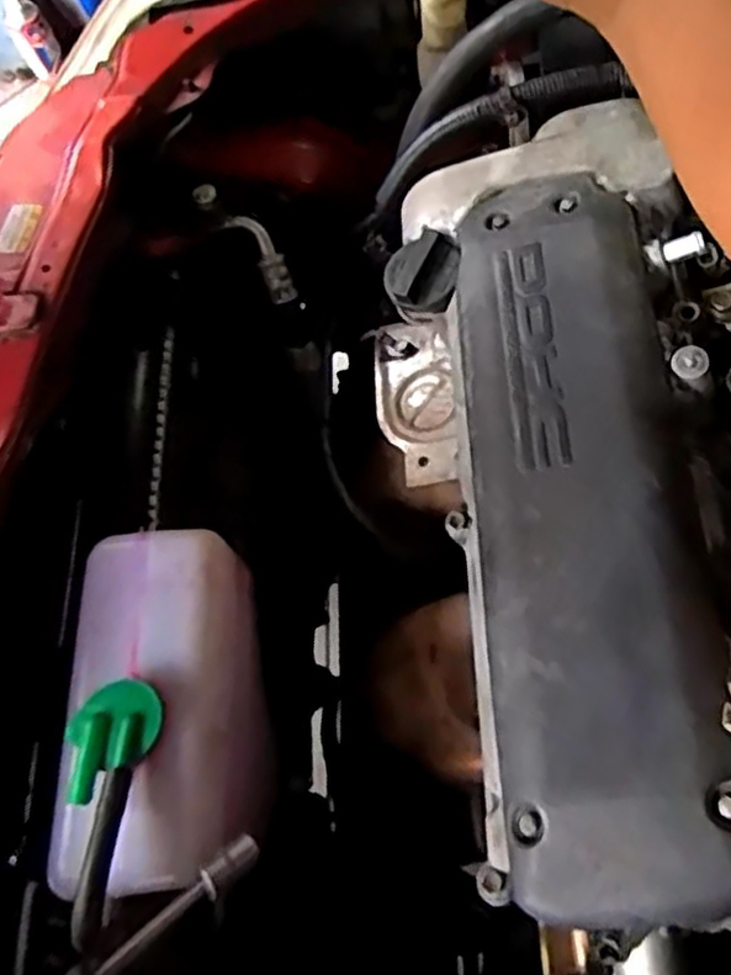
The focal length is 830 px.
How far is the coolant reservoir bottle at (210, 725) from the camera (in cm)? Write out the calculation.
Opposite edges: (196, 530), (150, 894)
True size ~ 20.4 cm
Size in the image = sqrt((196 - 150)**2 + (894 - 530)**2) = 367 px
Depth = focal length * true size / size in the image = 830 * 20.4 / 367 = 46.1 cm
